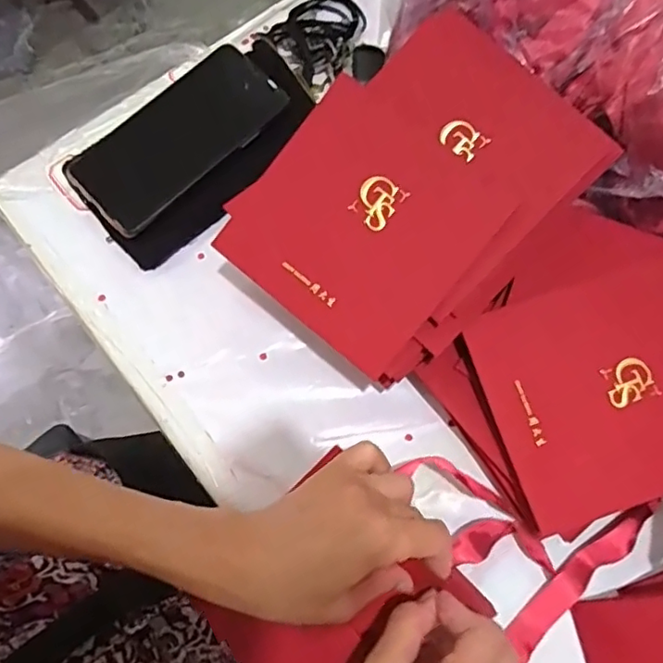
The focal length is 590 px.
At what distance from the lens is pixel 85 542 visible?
297 millimetres

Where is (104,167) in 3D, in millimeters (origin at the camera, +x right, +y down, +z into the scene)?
(-172, -124, 443)

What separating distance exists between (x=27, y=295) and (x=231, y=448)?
3.553 feet

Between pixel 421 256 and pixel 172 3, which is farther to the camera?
pixel 172 3

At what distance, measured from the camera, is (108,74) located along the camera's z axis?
0.51 metres

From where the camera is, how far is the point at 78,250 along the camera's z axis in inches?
17.75

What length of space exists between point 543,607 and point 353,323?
0.22 meters

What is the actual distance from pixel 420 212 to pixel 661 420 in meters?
0.20

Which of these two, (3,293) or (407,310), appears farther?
(3,293)

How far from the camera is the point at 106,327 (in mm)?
426

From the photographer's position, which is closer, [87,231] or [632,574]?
[632,574]

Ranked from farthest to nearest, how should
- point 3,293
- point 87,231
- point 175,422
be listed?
point 3,293 → point 87,231 → point 175,422

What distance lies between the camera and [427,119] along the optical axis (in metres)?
0.37

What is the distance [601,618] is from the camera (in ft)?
1.20

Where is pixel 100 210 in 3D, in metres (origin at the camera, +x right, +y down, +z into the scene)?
(-0.172, -0.090, 0.437)

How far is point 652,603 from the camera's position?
35.1 cm

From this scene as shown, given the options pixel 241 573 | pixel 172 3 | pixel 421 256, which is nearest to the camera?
pixel 241 573

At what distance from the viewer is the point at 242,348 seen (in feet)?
1.41

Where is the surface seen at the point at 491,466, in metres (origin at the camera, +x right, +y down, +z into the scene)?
(0.105, 0.089, 0.386)

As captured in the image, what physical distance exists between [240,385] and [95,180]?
190mm

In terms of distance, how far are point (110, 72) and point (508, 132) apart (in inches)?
13.69

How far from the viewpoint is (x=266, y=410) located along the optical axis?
1.353ft
